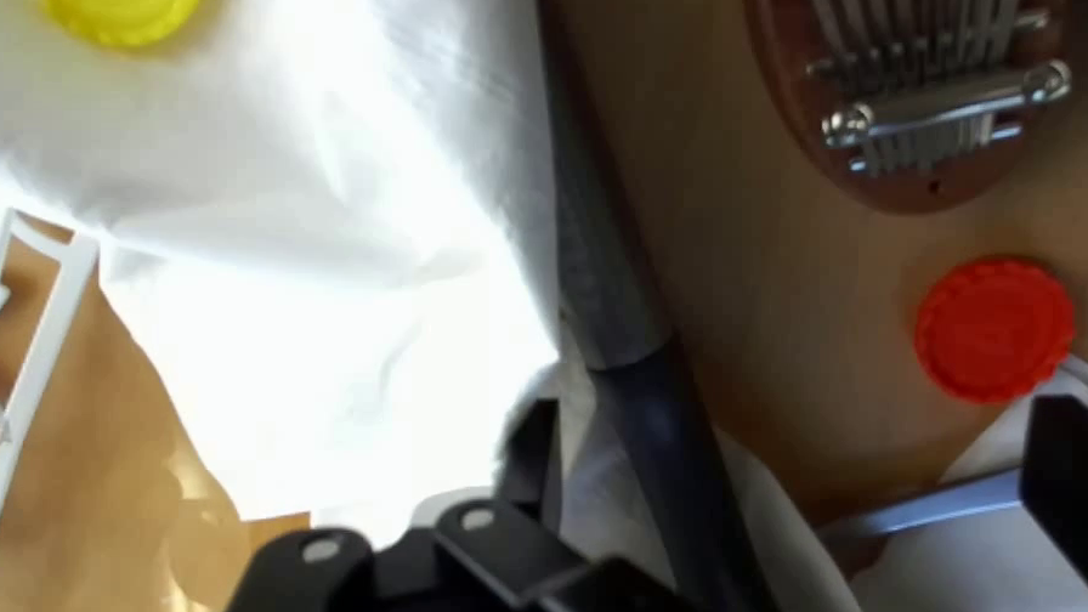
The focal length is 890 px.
Point to a thumb piano.
Answer: 917,60
Give the pixel coordinates of a red token.
Answer: 992,330
